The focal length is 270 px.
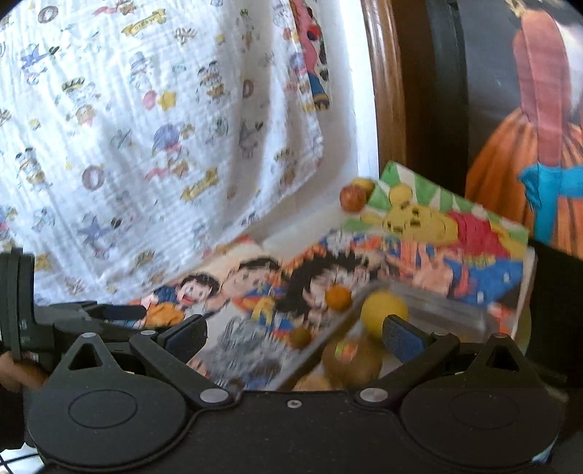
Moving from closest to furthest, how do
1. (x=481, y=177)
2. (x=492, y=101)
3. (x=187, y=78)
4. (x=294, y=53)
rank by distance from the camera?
(x=187, y=78) < (x=294, y=53) < (x=492, y=101) < (x=481, y=177)

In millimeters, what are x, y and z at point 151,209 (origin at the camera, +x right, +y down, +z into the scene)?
(-216, -64, 367)

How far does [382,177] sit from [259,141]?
312 mm

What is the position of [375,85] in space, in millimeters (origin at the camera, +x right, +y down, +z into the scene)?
(187, -381, 523)

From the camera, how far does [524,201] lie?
0.537 m

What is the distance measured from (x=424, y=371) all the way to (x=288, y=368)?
25.4 cm

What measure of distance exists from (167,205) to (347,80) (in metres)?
0.506

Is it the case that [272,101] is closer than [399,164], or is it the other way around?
[272,101]

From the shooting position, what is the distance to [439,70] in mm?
556

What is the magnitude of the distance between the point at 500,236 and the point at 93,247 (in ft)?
2.401

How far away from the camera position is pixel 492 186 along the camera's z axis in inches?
23.85

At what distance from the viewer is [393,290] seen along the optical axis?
376 mm

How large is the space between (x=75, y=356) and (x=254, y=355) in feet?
0.940

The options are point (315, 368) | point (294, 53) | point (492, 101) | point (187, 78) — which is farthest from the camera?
point (492, 101)

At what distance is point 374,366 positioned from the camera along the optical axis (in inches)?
9.99

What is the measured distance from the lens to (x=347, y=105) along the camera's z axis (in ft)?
1.941

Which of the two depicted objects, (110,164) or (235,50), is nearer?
(110,164)

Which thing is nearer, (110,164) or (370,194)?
(110,164)

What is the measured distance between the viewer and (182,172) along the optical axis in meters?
0.378

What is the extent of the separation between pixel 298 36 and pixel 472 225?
0.537 m

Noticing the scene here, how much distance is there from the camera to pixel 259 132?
0.463 m

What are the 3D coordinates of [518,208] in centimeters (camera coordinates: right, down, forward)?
(62.6, -12.0, 56.2)

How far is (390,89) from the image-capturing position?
19.72 inches
